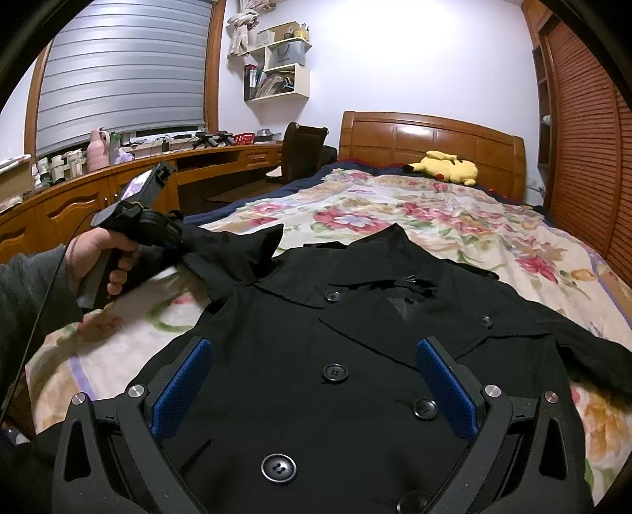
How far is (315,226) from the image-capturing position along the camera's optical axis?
1.984 ft

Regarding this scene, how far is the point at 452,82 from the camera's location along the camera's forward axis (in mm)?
1153

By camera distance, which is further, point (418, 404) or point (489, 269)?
point (489, 269)

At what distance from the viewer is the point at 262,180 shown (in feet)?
5.37

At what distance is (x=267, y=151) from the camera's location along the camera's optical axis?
1612 mm

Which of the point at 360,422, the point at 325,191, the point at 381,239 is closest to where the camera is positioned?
the point at 360,422

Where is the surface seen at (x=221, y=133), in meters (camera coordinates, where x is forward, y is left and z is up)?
(1.482, 0.667, 0.941)

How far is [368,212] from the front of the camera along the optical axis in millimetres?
758

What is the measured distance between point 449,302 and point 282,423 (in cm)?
25.0

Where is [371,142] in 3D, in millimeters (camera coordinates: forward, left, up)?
(1564, -380, 876)

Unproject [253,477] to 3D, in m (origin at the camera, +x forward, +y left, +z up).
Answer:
(0.112, 0.040, -0.131)

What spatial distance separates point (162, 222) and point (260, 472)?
0.30 m

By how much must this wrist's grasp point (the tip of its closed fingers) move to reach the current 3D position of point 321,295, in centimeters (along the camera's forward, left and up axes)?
(19.3, -0.5, 0.2)

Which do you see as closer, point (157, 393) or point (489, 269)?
point (157, 393)

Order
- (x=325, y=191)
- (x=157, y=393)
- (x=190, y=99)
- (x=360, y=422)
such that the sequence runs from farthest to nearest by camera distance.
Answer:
(x=190, y=99), (x=325, y=191), (x=360, y=422), (x=157, y=393)

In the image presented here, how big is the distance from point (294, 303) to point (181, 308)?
0.515 feet

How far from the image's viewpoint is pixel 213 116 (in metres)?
1.53

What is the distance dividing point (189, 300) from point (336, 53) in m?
2.03

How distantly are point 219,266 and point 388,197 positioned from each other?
84.6cm

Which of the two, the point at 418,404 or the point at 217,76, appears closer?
the point at 418,404

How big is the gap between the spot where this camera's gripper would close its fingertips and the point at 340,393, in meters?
0.09

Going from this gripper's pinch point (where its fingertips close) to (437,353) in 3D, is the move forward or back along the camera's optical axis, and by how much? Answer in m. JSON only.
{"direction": "back", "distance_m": 0.033}

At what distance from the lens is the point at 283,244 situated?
496 millimetres

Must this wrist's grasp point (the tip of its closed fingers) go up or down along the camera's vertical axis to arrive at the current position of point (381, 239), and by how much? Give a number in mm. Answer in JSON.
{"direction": "up", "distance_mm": 92}

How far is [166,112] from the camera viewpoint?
121.8 centimetres

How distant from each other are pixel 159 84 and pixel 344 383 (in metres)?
1.91

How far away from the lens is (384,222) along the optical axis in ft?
2.20
